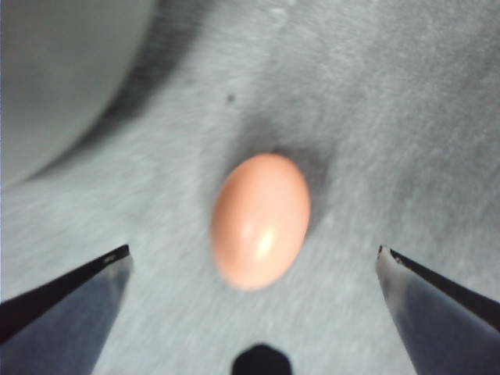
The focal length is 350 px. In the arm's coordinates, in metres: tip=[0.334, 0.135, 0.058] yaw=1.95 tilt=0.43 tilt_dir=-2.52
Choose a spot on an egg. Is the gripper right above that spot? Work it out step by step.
Egg: pixel (261, 214)
Where the gripper would land: (258, 250)
Gap right in the image ≈ 0.001 m
Gap up in the image ≈ 0.014 m
Image right, in the arm's axes = (cos(yaw), sin(yaw)) = (cos(1.95), sin(1.95)) = (-0.370, 0.929)
Image up, in the arm's axes = (-sin(yaw), cos(yaw)) = (-0.929, -0.370)
Move = gap right × image right + gap up × image up = 0.001 × (-0.370, 0.929) + 0.014 × (-0.929, -0.370) = (-0.013, -0.004) m
New position = tip + move = (0.334, 0.135) + (-0.013, -0.004) = (0.321, 0.131) m
Length of the move = √((-0.013)² + (-0.004)²) = 0.014 m
Lined up (within 0.02 m)? 0.014 < 0.02, so yes
